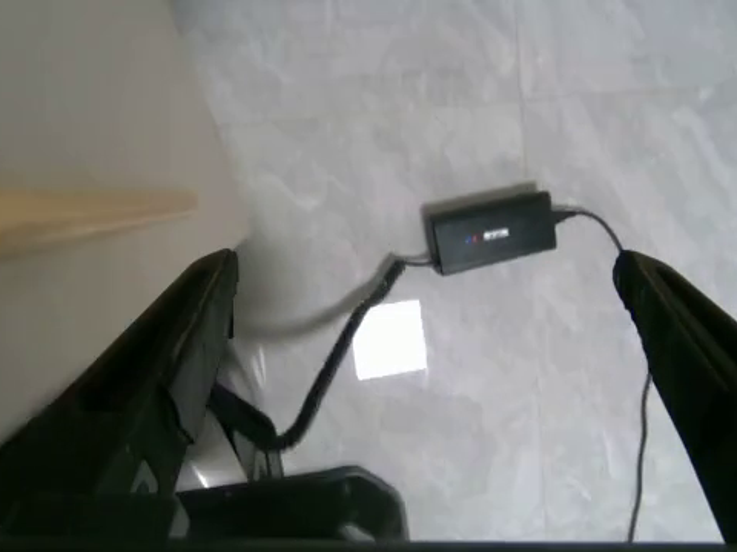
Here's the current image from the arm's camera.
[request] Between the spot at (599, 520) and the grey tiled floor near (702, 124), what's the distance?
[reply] Approximately 80.3 cm
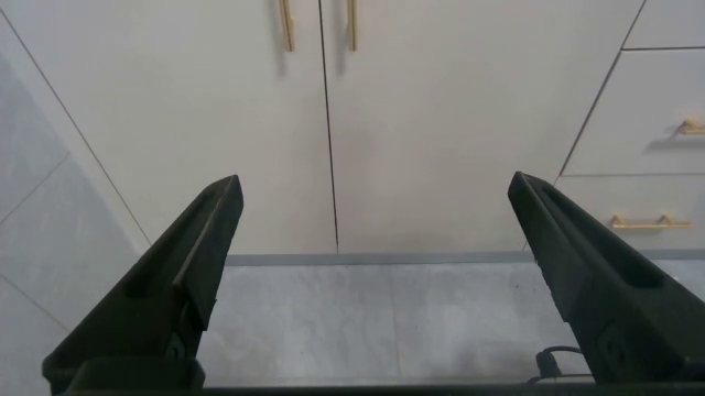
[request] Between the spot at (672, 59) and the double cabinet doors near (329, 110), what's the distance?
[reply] Approximately 50.3 cm
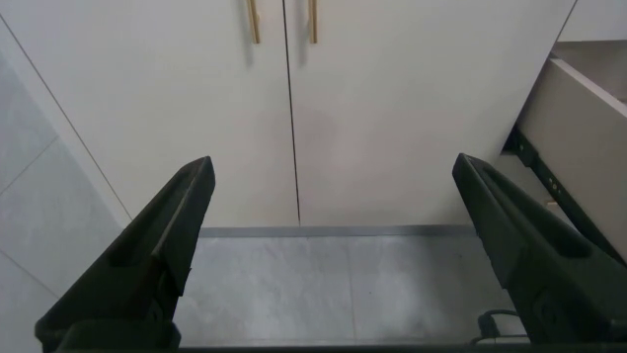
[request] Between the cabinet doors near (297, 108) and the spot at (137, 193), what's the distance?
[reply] Approximately 41.2 cm
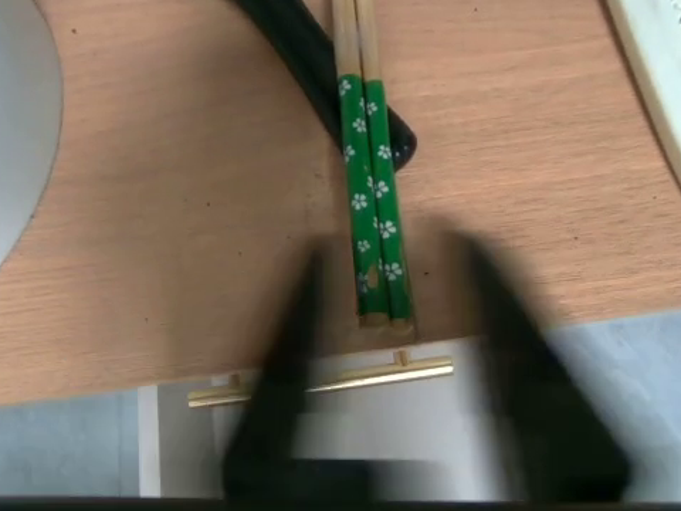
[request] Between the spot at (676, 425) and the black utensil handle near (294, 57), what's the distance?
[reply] Approximately 104.0 cm
